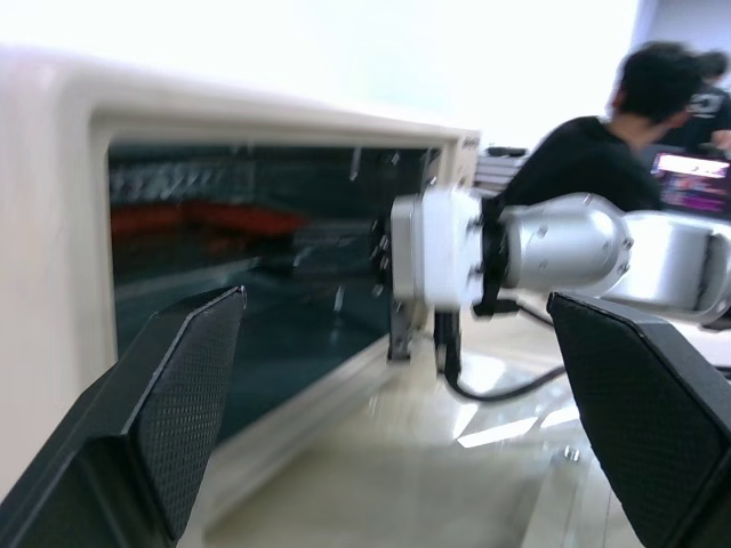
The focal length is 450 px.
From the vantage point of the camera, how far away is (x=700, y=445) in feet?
0.197

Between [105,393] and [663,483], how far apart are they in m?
0.082

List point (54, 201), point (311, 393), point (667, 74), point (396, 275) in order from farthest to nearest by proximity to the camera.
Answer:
1. point (667, 74)
2. point (311, 393)
3. point (396, 275)
4. point (54, 201)

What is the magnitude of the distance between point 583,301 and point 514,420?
27.3 centimetres

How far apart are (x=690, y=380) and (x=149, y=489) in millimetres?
78

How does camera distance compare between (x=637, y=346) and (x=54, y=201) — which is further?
(x=54, y=201)

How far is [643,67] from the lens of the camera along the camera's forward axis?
951 mm

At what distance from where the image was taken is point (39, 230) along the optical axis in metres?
0.113

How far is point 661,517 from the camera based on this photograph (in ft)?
0.217

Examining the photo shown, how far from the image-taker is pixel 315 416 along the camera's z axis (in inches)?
10.77

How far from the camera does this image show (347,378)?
322 mm

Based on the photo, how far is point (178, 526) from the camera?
6.9 cm

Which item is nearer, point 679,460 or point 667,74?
point 679,460

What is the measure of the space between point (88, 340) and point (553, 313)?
0.125m

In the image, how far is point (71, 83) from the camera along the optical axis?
0.354 ft

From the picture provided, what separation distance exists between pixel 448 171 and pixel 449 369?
0.456 ft

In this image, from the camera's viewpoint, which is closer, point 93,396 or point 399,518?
point 93,396

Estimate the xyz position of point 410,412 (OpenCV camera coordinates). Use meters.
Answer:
(0.033, 0.101, 0.331)

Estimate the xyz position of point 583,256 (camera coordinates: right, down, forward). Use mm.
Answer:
(110, -10, 228)

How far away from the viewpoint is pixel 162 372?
6.5 centimetres

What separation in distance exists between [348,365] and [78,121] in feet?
0.837

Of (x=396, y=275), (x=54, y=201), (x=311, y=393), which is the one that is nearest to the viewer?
(x=54, y=201)

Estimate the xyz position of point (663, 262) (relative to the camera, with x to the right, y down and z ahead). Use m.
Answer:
(0.157, -0.007, 0.236)
